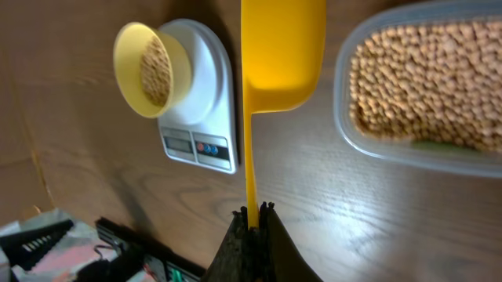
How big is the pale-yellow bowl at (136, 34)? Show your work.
Real size ~ 11.9 cm
Edges: (121, 29), (176, 103)
Size in pixels = sqrt((176 - 121)**2 + (103 - 29)**2) = 92 px
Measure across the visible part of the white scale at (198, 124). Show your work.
Real size ~ 21.9 cm
Edges: (190, 20), (199, 165)
Size in pixels = sqrt((199 - 190)**2 + (165 - 20)**2) = 145 px
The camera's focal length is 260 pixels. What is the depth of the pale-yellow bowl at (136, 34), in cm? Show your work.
Depth = focal length * real size / size in pixels = 260 * 11.9 / 92 = 33.6 cm
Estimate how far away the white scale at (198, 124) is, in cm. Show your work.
Depth = focal length * real size / size in pixels = 260 * 21.9 / 145 = 39.3 cm
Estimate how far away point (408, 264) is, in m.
0.30
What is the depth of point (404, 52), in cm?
20.3
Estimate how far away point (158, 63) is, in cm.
35.3
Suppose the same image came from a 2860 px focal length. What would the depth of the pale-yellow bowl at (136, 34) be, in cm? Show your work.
Depth = focal length * real size / size in pixels = 2860 * 11.9 / 92 = 369.9 cm
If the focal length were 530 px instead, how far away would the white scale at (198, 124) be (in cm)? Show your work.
Depth = focal length * real size / size in pixels = 530 * 21.9 / 145 = 80.0 cm
